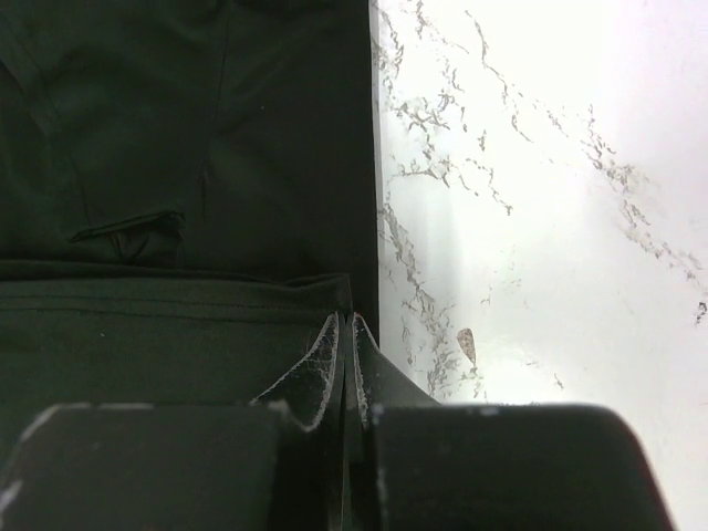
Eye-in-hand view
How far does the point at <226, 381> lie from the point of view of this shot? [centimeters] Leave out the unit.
20.1
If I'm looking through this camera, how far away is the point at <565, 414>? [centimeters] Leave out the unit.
3.4
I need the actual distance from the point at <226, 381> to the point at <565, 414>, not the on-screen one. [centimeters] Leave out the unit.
18.8
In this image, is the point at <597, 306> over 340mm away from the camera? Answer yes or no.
no
